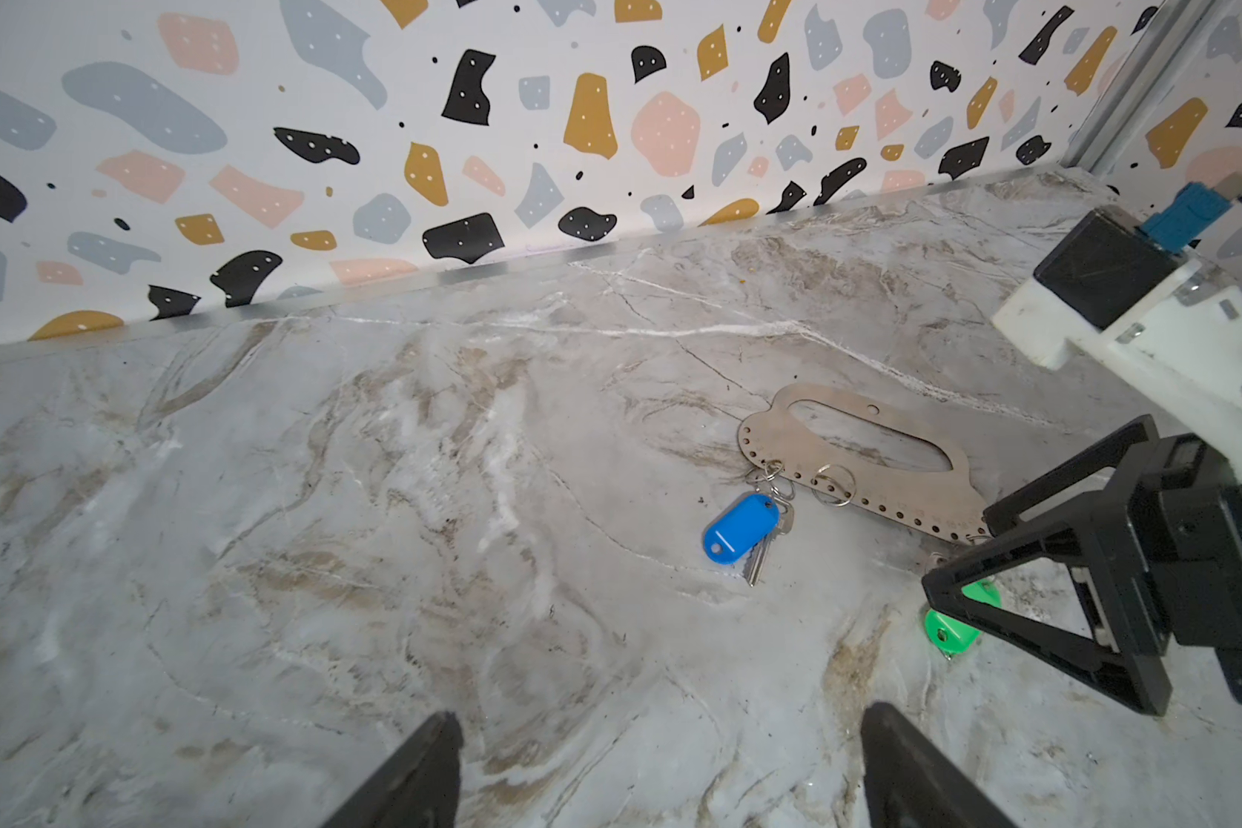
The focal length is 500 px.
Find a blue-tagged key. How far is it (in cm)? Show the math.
Position in the image: (752, 517)
Opposite edges: (708, 556), (774, 502)
Size in the image = sqrt((774 - 708)**2 + (556 - 502)**2) = 85 px
Physical size ~ 4.8 cm
Distance from the camera = focal length * physical size / size in the image = 500 * 4.8 / 85 = 28.2 cm
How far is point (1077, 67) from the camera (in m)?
0.48
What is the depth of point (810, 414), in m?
0.33
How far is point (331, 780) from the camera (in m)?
0.20
